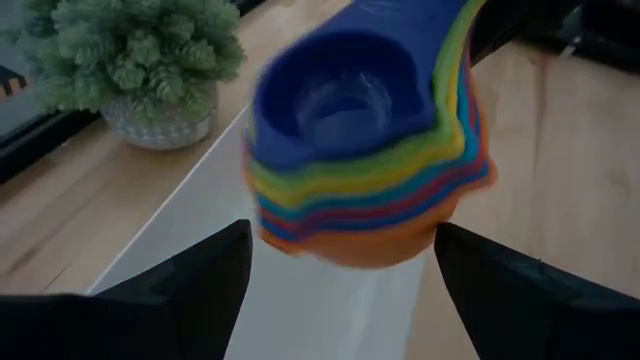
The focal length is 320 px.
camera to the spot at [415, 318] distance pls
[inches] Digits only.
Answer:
8.2
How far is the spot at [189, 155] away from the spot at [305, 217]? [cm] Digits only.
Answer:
21.2
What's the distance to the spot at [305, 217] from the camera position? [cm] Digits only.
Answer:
9.3
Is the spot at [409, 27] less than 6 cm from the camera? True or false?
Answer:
false
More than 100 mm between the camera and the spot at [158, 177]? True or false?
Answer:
true
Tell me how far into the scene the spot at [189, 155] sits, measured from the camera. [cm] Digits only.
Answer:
27.3
